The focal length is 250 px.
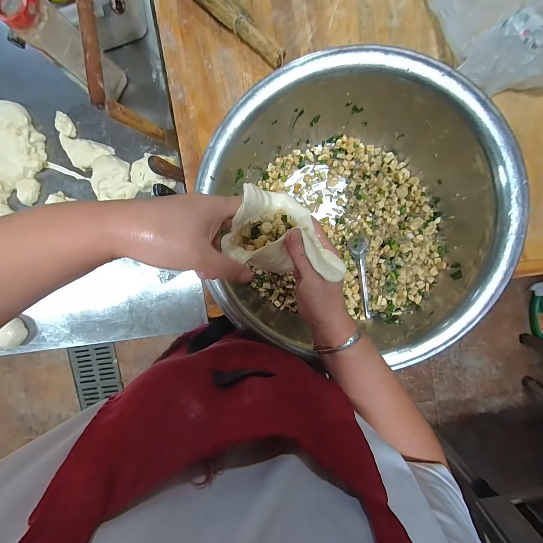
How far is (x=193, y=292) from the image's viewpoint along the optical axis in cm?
57.5

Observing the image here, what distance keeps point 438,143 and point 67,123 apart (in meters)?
0.77

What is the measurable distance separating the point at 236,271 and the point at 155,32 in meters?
0.64

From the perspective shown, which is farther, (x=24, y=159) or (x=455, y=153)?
(x=24, y=159)

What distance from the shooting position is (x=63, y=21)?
1.256 ft

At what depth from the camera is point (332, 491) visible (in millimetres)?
179

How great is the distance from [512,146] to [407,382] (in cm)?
136.3

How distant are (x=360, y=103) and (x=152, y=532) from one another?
548 mm

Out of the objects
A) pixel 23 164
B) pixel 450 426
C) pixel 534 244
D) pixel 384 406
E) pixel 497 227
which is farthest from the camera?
pixel 450 426

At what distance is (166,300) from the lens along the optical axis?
1.926 feet

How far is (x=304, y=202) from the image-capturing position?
51.5 cm

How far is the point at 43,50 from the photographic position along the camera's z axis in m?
0.39

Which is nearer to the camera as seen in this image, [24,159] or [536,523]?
[24,159]

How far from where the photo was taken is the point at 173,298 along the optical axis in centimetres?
58.5

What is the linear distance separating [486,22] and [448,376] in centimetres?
148.5

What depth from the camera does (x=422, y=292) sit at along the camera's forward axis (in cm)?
44.5

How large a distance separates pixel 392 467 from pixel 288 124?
0.49 meters

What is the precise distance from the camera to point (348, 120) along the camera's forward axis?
45.0 cm

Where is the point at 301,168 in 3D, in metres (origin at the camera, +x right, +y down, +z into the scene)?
(0.061, -0.213, 0.508)

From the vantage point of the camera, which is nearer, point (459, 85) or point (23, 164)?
point (459, 85)

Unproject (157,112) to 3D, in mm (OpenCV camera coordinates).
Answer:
(-254, -353, 537)

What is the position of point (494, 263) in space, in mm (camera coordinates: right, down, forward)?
(323, -12, 366)

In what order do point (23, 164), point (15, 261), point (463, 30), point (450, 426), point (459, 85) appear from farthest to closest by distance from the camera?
point (450, 426)
point (23, 164)
point (463, 30)
point (459, 85)
point (15, 261)
